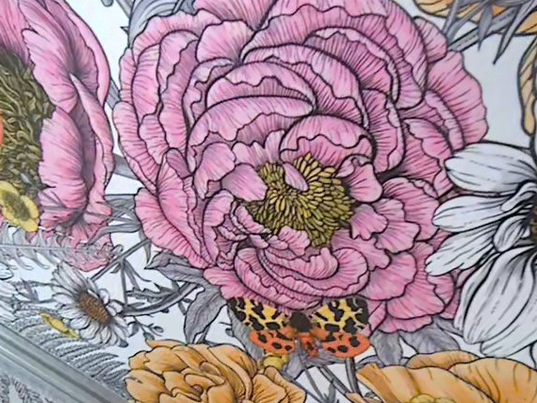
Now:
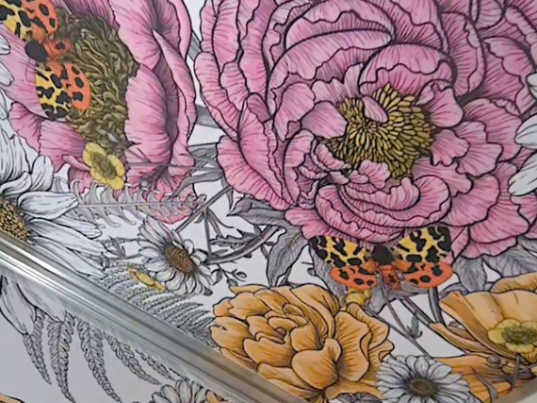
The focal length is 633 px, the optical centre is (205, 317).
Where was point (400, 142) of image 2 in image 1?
[320, 212]
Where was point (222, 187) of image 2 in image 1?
[140, 239]
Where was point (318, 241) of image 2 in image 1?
[237, 302]
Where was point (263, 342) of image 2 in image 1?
[179, 398]
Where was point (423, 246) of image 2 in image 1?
[341, 317]
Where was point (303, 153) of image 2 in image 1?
[223, 213]
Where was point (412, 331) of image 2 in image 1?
[328, 399]
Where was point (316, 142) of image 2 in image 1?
[235, 203]
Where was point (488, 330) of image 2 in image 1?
out of view
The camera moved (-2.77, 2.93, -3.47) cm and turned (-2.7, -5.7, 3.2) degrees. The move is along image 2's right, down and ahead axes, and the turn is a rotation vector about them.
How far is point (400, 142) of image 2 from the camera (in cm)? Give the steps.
Match in image 1: (320, 212)
Lens distortion: small, but non-square pixels can throw off triangulation
Depth ≈ 59.0 cm
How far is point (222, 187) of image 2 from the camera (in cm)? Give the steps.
Match in image 1: (140, 239)
Lens distortion: small, but non-square pixels can throw off triangulation
Depth ≈ 72.4 cm
